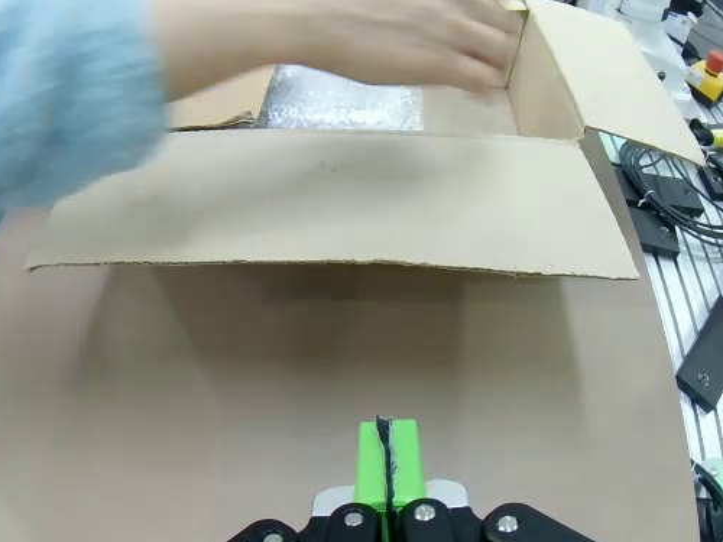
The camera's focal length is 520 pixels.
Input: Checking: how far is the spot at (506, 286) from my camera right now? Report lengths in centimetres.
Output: around 38 centimetres
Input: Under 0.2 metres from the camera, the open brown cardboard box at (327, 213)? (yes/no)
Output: no
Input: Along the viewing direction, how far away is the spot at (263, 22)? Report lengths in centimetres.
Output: around 21 centimetres
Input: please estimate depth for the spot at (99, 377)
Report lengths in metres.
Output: around 0.33 metres
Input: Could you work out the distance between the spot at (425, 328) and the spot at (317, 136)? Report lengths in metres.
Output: around 0.15 metres
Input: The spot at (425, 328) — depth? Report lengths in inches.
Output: around 14 inches
